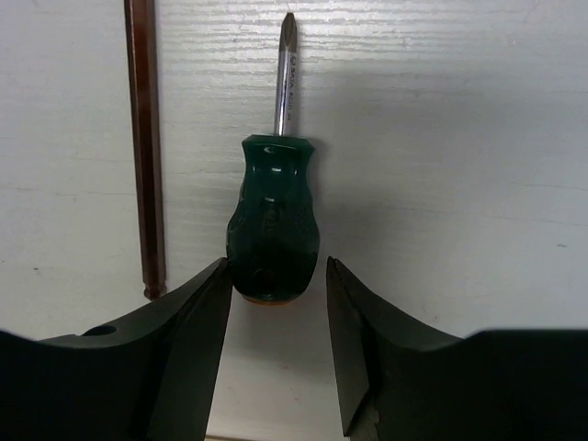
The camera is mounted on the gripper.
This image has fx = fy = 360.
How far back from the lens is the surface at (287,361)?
Somewhere near 17.8 centimeters.

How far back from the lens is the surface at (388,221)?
Somewhere near 14.6 centimeters.

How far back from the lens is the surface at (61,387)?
Somewhere near 4.6 centimeters.

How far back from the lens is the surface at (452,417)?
Somewhere near 4.2 centimeters.

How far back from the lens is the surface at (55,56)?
Somewhere near 13.5 centimeters.

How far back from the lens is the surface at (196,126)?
Somewhere near 14.0 centimeters.

